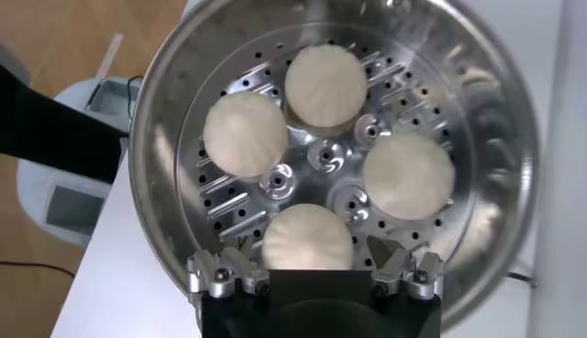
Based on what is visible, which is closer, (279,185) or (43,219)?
(279,185)

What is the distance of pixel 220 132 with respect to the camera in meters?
0.249

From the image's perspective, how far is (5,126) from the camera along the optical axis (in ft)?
2.107

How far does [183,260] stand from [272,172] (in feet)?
0.361

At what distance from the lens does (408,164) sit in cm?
23.4

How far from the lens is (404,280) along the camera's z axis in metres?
0.158

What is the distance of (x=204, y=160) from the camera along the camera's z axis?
0.287 meters

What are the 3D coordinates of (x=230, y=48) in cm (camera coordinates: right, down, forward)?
(-6.6, -12.1, 29.8)

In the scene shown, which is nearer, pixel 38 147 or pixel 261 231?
pixel 261 231

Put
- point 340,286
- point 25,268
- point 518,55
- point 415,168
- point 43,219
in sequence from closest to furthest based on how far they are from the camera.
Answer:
point 340,286 < point 415,168 < point 518,55 < point 43,219 < point 25,268

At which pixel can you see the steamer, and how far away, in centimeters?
(175, 84), 25.6 centimeters

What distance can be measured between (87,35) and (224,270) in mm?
1633

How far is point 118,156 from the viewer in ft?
3.003

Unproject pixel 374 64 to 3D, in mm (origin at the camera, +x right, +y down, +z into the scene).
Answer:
(78, -106, 300)

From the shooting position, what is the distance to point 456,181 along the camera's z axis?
270 millimetres

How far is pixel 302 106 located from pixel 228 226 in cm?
12.8

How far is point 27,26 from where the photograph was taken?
1.355m

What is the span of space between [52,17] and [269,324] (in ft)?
5.984
